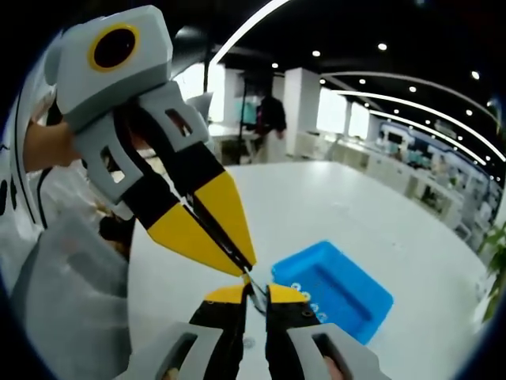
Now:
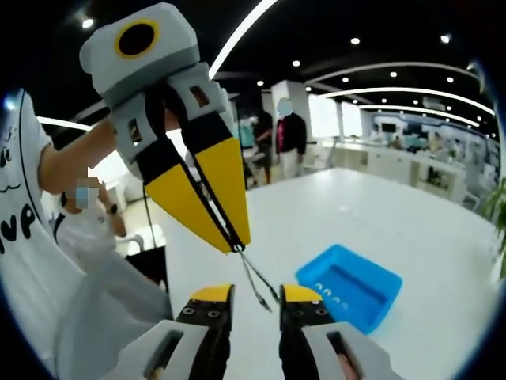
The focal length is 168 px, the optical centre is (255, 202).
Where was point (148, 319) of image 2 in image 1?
[106, 290]
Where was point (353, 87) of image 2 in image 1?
[368, 90]
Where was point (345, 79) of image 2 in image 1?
[362, 81]
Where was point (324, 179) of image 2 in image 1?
[321, 170]
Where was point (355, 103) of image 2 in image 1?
[366, 106]
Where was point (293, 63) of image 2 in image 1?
[313, 53]
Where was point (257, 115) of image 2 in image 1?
[263, 96]
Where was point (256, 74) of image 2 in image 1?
[272, 56]
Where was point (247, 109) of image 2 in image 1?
[256, 87]
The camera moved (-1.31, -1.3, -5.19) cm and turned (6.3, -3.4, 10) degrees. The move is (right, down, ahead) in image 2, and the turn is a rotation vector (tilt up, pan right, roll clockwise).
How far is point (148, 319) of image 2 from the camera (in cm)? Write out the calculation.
Same point in image 1: (106, 290)
Lens distortion: too large to triangulate
Estimated depth ≈ 23.0 cm
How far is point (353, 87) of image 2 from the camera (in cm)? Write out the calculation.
Same point in image 1: (368, 90)
Lens distortion: too large to triangulate
Estimated depth ≈ 330.9 cm
